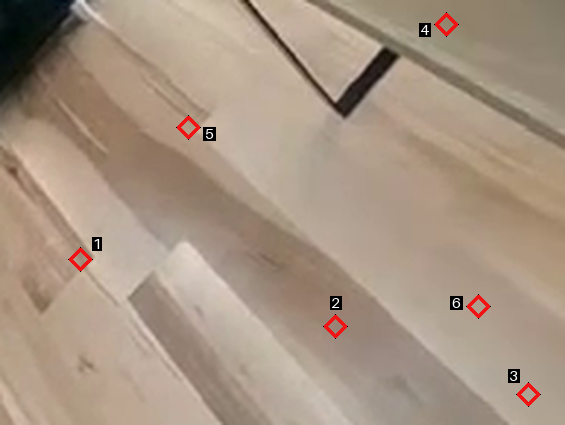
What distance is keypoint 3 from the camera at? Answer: 37.2 centimeters
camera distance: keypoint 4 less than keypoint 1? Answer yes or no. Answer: Yes
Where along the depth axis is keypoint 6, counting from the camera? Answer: 39.9 centimeters
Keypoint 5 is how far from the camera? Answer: 53.1 centimeters
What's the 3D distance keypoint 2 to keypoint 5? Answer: 16.2 centimeters
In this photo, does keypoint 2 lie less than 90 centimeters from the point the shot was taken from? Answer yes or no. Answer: Yes
